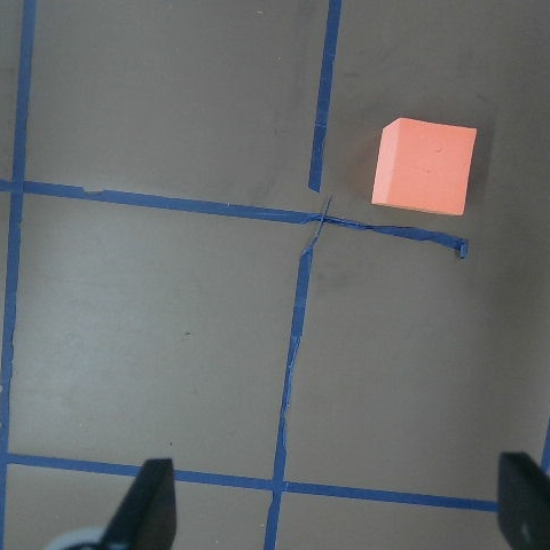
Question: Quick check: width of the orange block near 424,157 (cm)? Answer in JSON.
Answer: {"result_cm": 6.9}

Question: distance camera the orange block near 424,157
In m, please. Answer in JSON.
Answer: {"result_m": 0.386}

